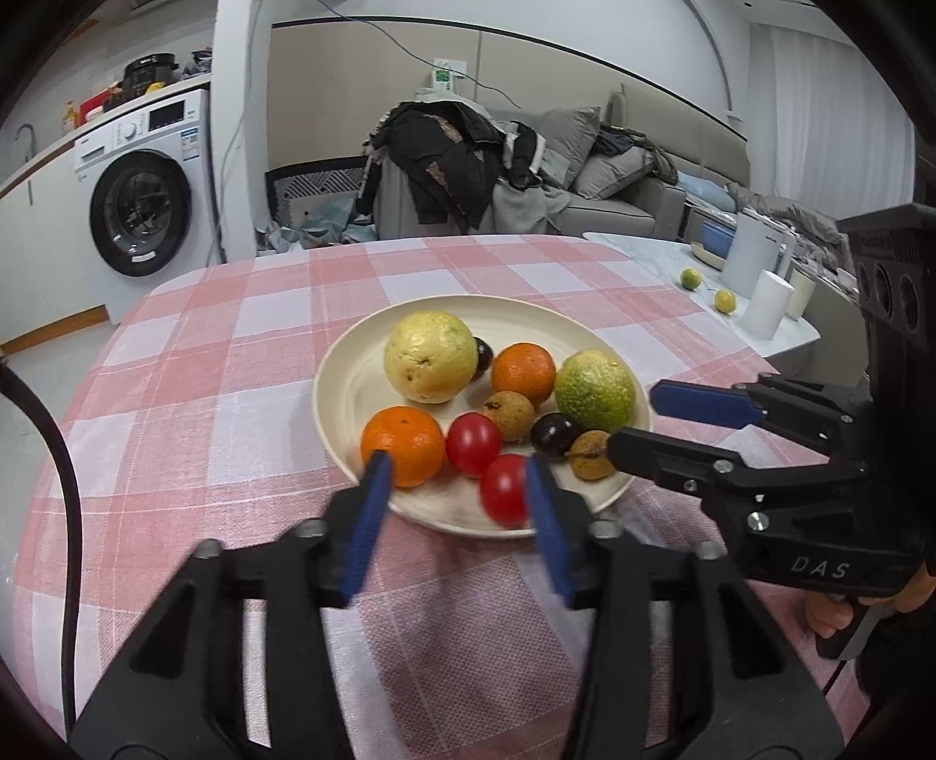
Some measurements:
1. If the yellow guava located at (430, 357) were knocked directly away from the green fruit located at (594, 389), would it slide toward the right or left edge of the picture?
Left
2. Suppose the robot is aiming for the yellow guava located at (430, 357) but is positioned above the green fruit located at (594, 389) by mistake. To fix this, should it move left or right?
Left
